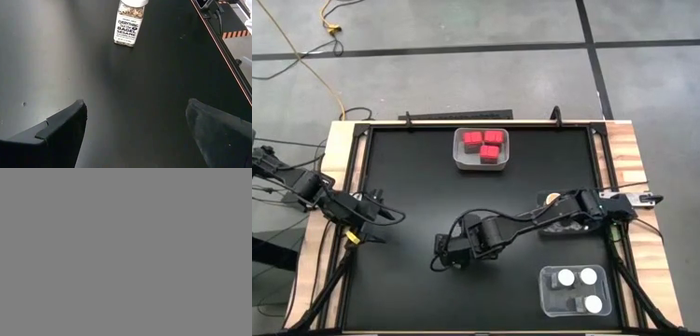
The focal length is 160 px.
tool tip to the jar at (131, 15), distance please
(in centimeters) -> 19.0 cm
